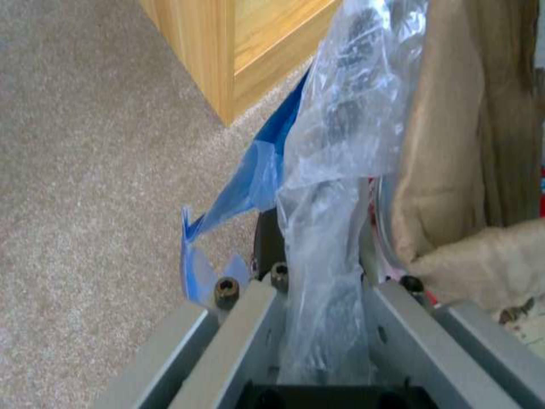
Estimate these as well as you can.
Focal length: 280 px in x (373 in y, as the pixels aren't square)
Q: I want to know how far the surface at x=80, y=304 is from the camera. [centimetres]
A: About 38.3 cm.
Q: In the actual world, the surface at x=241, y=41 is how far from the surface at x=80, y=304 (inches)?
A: About 14.4 in, straight-line.
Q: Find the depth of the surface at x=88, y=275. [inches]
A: I'd say 15.6 in.
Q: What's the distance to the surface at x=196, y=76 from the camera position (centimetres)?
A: 50.3 cm, roughly.
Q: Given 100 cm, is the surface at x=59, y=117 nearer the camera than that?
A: Yes.
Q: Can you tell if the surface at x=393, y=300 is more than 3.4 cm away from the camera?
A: Yes.
